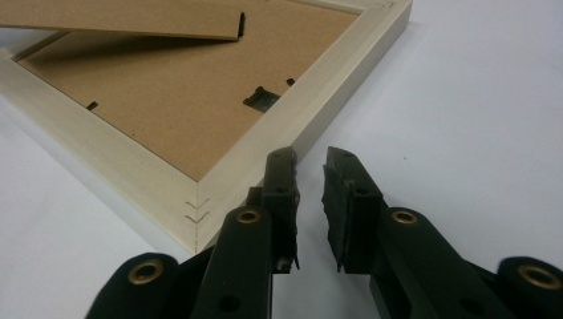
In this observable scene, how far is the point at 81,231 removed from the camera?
13.9 centimetres

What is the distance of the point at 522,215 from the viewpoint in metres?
0.115

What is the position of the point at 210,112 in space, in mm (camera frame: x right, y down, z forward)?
(-37, -26, 154)

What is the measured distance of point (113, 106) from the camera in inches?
6.64

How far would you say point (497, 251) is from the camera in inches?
4.28

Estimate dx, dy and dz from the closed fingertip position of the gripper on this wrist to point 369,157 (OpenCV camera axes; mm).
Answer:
(35, -10, 29)

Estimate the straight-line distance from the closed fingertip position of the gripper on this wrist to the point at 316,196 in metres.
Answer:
0.022

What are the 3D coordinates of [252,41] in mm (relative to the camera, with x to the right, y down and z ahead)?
(-18, -78, 190)

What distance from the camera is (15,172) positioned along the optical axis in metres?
0.169

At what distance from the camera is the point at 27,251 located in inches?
5.35

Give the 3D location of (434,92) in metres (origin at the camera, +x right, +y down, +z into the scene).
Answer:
(0.087, -0.038, 0.162)

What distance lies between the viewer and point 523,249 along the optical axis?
0.355ft

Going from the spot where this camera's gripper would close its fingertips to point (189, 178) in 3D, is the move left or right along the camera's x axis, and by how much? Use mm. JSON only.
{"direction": "left", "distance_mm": 44}

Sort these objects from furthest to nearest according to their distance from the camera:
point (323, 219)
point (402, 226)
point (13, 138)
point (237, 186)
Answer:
point (13, 138), point (323, 219), point (237, 186), point (402, 226)

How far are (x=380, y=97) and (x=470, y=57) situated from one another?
6.6 cm

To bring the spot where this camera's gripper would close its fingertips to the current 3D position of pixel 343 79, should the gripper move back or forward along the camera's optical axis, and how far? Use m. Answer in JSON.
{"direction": "forward", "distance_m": 0.030}

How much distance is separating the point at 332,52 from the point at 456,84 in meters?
0.073

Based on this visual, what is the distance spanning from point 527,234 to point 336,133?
89mm

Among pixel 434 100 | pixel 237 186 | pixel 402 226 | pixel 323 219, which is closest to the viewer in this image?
pixel 402 226

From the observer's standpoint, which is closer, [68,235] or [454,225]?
[454,225]

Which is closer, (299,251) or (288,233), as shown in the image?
(288,233)

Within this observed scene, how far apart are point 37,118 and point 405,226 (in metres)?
0.193

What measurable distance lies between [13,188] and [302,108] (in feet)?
0.551

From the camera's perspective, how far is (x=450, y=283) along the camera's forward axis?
0.162 feet

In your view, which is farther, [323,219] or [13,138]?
[13,138]

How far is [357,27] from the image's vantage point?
0.571ft

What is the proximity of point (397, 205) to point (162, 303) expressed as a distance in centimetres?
10.4
